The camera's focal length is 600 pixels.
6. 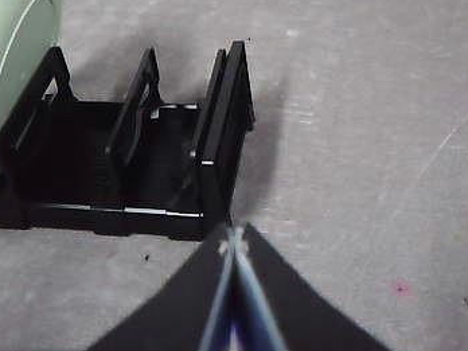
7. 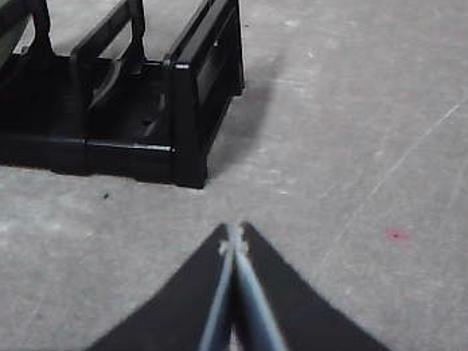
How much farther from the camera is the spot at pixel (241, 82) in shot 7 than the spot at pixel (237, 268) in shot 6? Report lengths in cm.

31.6

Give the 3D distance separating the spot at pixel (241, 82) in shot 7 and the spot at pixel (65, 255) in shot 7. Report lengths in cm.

18.2

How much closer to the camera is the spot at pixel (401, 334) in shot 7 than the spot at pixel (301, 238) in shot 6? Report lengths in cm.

13.6

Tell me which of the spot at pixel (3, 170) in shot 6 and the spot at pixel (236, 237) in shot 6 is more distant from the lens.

spot at pixel (3, 170) in shot 6

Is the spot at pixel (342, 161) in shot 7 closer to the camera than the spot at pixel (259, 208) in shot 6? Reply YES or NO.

YES.

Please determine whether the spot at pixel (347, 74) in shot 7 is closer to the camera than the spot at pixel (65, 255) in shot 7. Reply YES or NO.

NO.

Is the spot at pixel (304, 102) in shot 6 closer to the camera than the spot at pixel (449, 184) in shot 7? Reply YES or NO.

NO.

